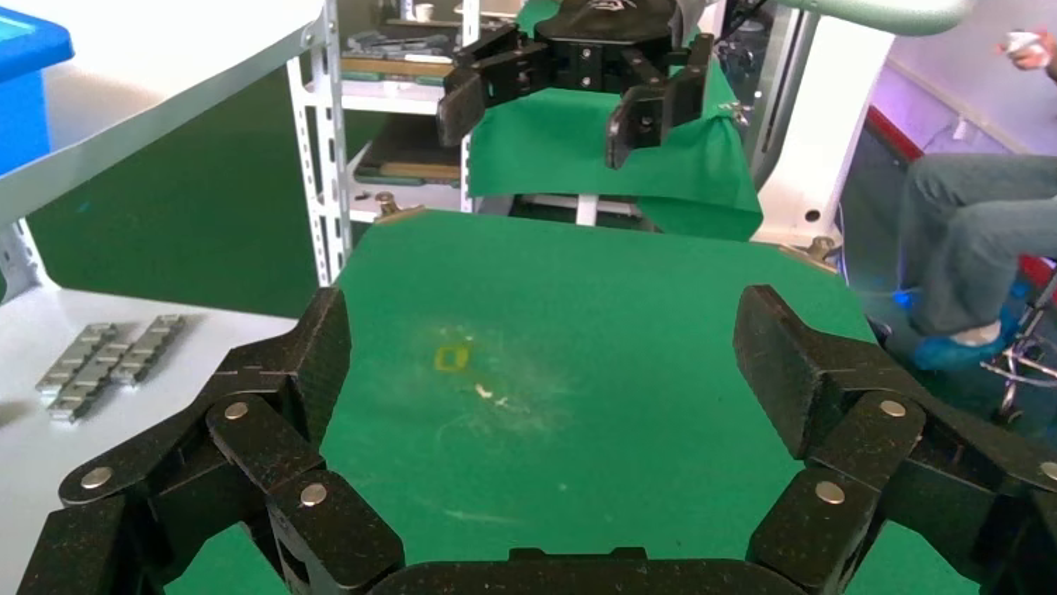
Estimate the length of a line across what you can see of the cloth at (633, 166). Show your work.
True size ≈ 59.9 cm
Edge pixels: (473, 191), (743, 149)
Apparent size = √((743 − 473)² + (191 − 149)²) = 273 px
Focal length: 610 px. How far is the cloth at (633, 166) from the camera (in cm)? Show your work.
Distance from the camera = focal length × true size / apparent size = 610 × 59.9 / 273 = 133.8 cm
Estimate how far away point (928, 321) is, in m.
1.75
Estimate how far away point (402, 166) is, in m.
1.89
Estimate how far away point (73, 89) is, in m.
0.41
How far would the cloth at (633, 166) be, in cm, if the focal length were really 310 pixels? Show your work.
Distance from the camera = focal length × true size / apparent size = 310 × 59.9 / 273 = 68.0 cm
